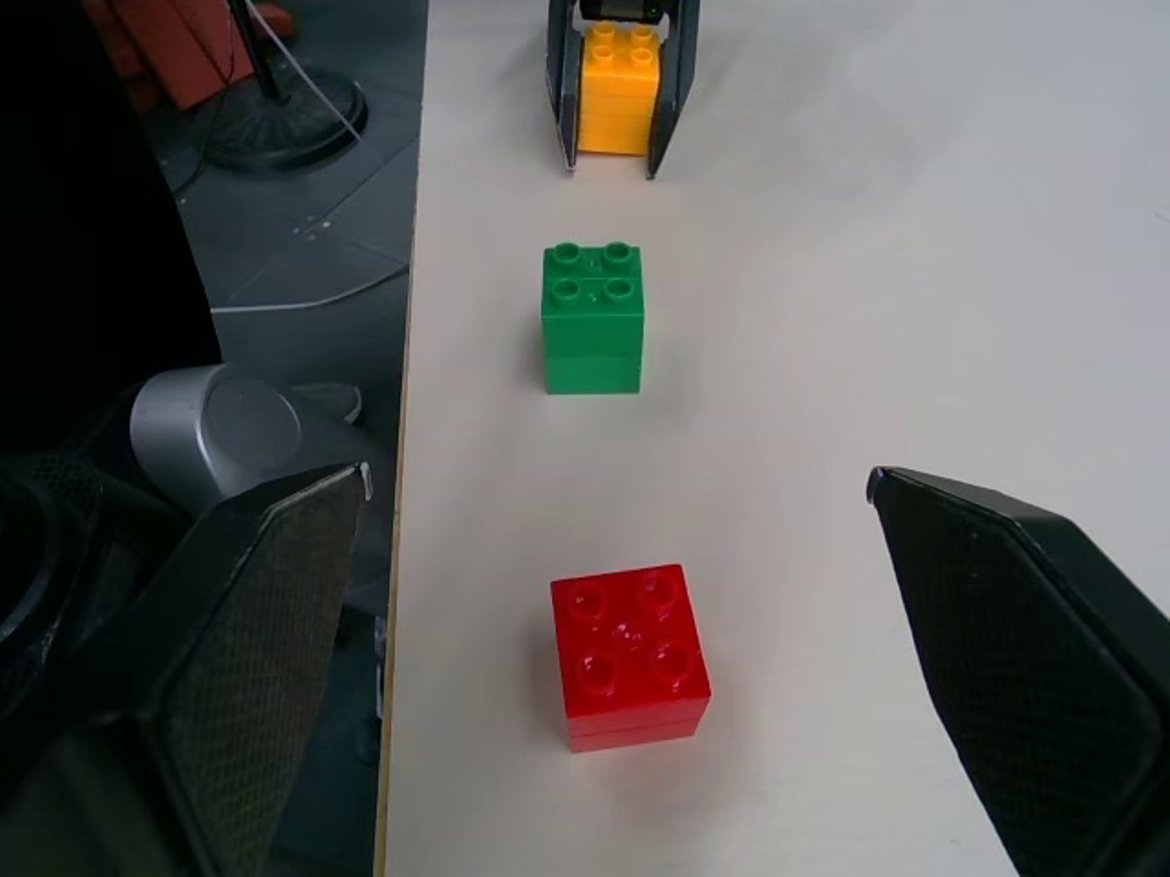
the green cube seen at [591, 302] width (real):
29 millimeters
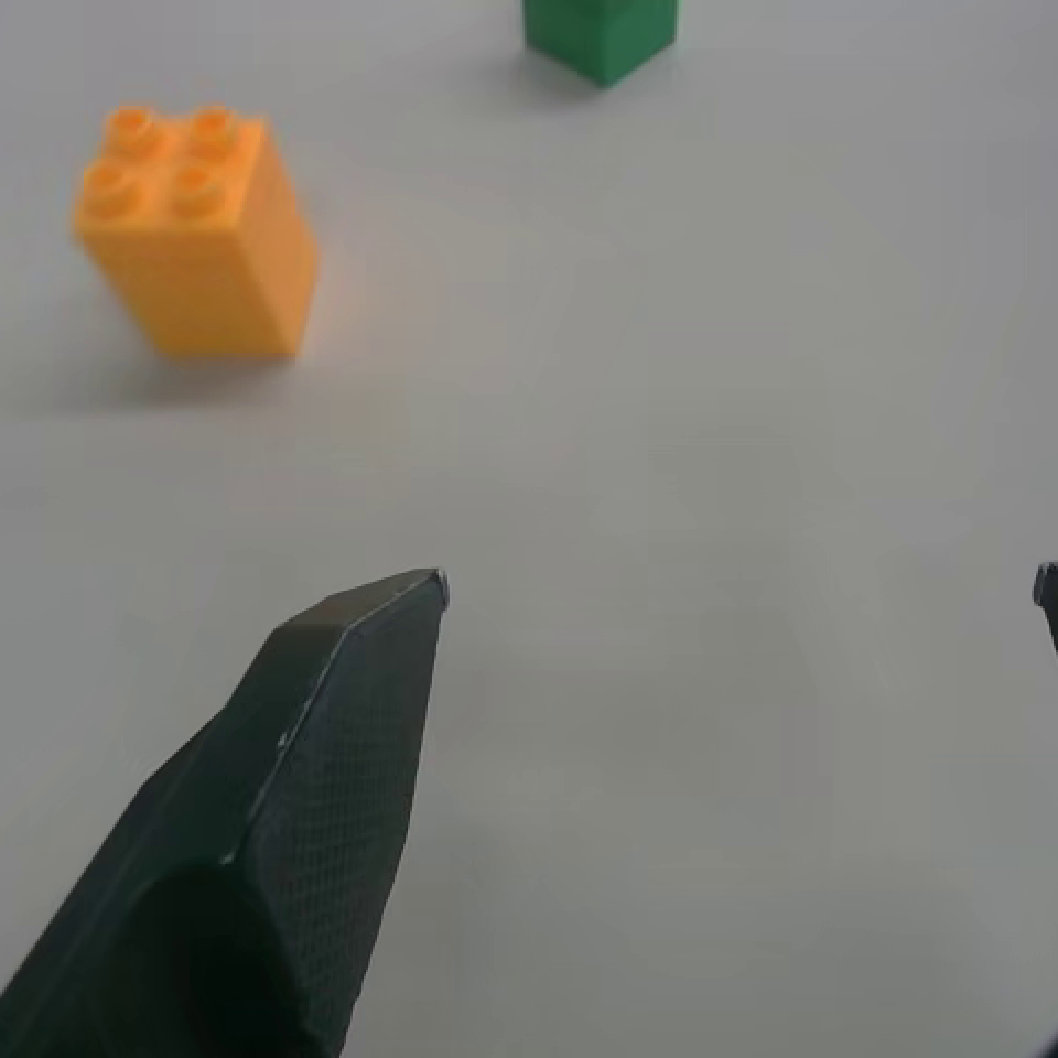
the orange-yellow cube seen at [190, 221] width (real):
44 millimeters
